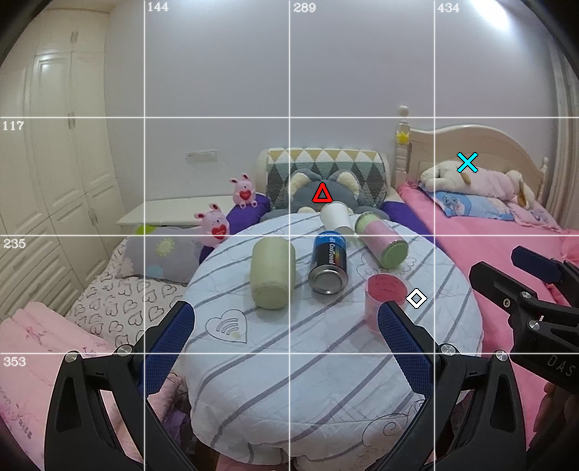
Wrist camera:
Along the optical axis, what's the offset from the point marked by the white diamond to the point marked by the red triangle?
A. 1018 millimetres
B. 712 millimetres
B.

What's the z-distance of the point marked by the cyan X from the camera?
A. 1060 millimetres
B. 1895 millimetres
A.

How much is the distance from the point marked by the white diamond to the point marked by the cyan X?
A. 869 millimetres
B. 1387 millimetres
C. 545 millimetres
B.

